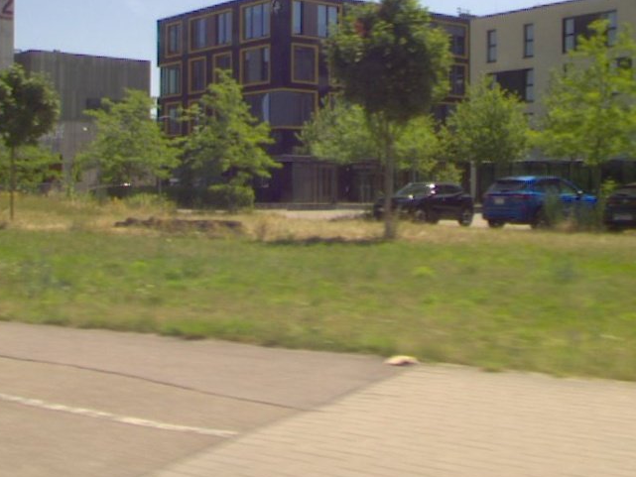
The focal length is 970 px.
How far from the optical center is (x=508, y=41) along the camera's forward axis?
69.5 metres

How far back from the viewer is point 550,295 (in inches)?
500

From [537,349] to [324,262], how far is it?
29.3 ft

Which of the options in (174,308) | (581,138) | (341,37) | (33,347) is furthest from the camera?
(581,138)

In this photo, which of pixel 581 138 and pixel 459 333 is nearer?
pixel 459 333

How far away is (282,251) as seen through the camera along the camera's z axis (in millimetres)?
19420

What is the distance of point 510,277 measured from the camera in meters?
14.9

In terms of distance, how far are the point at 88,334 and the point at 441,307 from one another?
162 inches

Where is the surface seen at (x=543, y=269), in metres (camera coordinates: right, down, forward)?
(3.54, 0.45, 15.93)

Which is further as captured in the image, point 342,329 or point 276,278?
point 276,278

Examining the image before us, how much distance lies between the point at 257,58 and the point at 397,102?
54.3m

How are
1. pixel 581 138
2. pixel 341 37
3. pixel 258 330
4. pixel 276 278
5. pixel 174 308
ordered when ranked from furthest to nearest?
pixel 581 138, pixel 341 37, pixel 276 278, pixel 174 308, pixel 258 330

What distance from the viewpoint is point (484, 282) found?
1408 centimetres

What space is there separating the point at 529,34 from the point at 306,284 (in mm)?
59225

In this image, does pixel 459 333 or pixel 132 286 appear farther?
pixel 132 286

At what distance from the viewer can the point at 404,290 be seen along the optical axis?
40.8 ft

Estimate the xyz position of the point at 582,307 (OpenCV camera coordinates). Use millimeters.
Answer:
(2973, 740, 11410)

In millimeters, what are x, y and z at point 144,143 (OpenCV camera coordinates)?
(-9327, -4863, 51152)

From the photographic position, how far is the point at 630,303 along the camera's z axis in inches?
468

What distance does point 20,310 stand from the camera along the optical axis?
381 inches

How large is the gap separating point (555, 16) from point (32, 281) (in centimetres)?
6042

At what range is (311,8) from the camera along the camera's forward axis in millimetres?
74886

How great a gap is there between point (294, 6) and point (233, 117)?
33637mm
